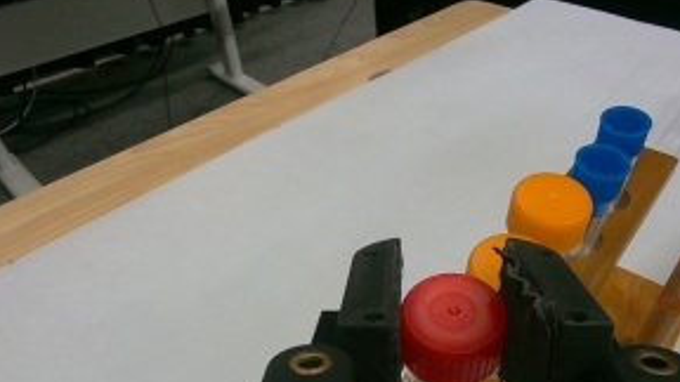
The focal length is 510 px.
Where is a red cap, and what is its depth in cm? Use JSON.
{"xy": [454, 319], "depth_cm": 9.4}
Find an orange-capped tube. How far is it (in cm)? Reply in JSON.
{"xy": [551, 201], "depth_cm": 13.2}
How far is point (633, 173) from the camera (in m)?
0.210
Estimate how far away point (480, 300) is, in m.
0.097
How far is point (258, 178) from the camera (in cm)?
35.4
